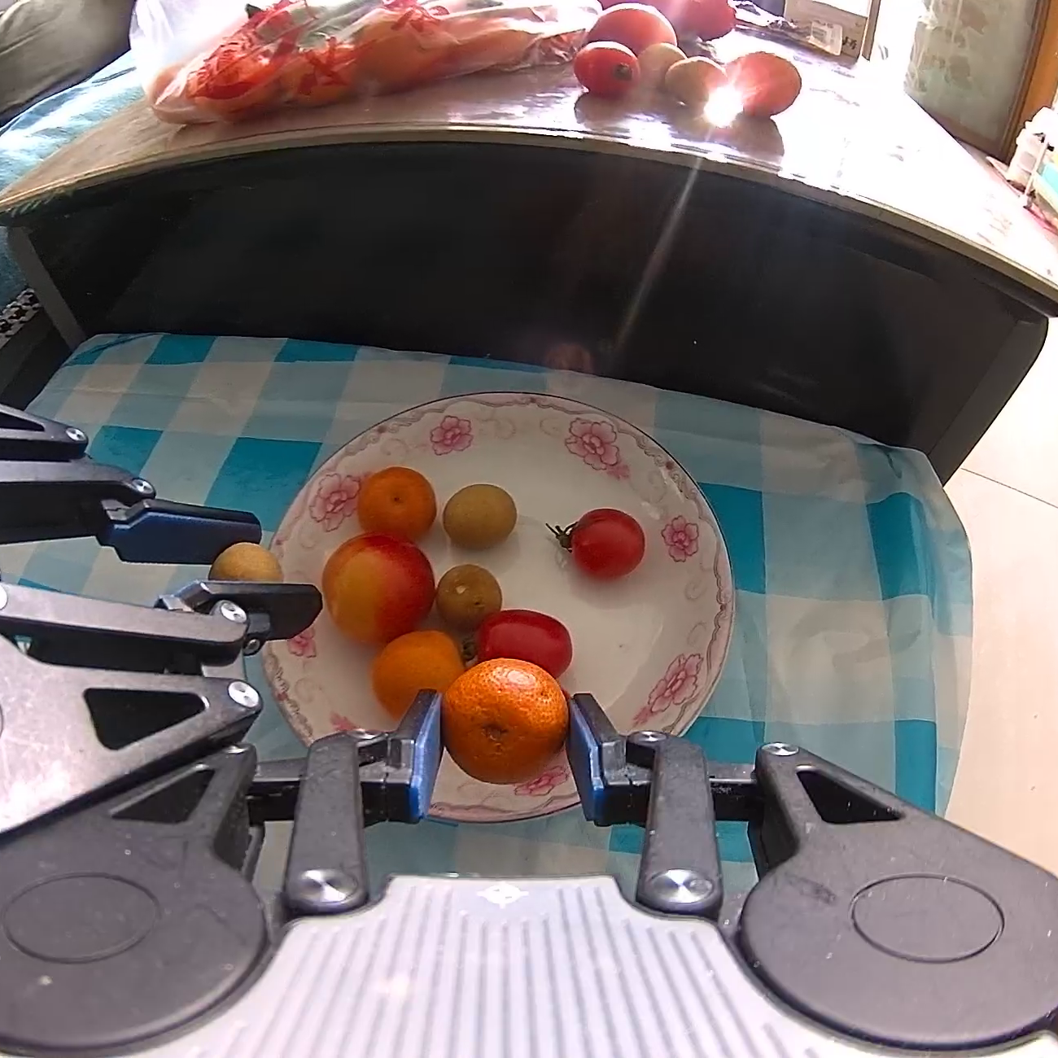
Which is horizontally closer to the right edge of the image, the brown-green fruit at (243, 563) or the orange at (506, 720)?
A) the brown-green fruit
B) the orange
B

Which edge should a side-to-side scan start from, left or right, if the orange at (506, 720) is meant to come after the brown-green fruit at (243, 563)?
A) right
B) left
B

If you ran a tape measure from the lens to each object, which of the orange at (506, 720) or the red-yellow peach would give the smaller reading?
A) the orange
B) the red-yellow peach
A

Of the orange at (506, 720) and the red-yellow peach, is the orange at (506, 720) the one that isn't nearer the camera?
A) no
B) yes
A

